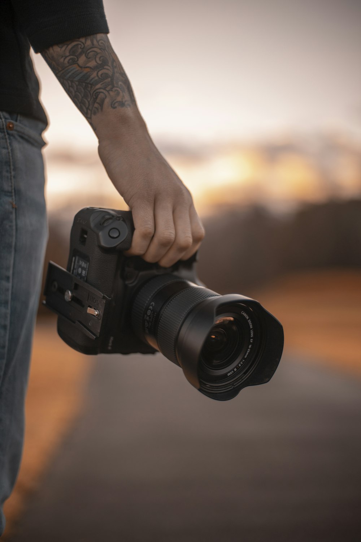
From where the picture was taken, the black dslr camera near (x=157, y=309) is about 51.8 cm away.
